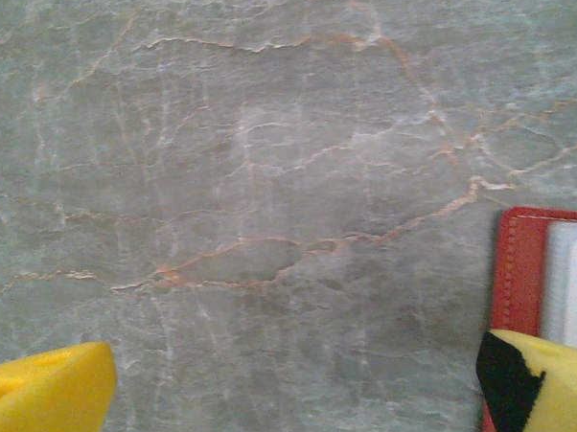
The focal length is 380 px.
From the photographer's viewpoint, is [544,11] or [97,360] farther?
[544,11]

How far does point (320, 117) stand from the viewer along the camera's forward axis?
0.474 feet

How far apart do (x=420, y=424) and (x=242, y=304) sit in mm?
78

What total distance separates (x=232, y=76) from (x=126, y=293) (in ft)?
0.332

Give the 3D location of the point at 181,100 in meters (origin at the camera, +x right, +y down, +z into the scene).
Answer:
(-0.045, -0.049, 0.157)

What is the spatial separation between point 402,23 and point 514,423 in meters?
0.131

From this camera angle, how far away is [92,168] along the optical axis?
166 mm

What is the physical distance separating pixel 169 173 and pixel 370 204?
0.273 feet

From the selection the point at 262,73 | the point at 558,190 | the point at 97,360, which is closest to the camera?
the point at 97,360

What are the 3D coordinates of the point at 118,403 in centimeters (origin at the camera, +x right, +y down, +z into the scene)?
(-7.2, 8.0, 15.9)

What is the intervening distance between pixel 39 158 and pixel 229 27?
10.5cm

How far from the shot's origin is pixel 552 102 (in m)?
0.127

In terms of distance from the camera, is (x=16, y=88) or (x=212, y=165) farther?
(x=16, y=88)

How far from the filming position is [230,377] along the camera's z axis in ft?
0.488

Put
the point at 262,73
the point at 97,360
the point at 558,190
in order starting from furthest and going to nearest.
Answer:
the point at 262,73 > the point at 558,190 > the point at 97,360

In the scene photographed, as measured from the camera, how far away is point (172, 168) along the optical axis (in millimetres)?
157

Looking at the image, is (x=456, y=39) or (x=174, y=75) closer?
(x=456, y=39)

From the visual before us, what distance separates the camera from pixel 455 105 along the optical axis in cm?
13.4

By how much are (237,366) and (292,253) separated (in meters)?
0.050

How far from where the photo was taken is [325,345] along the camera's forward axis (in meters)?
0.141

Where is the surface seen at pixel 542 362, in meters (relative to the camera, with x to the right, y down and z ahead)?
(0.049, 0.028, 0.073)

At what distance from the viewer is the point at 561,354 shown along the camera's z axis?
0.075 metres

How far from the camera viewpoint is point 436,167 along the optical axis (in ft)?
0.442
